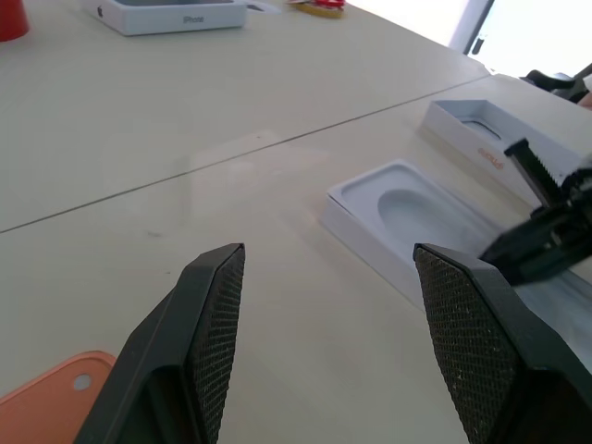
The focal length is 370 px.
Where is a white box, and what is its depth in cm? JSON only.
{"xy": [132, 18], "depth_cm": 39.4}
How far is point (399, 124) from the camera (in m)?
0.397
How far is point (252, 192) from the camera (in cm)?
25.1
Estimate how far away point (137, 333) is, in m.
0.064
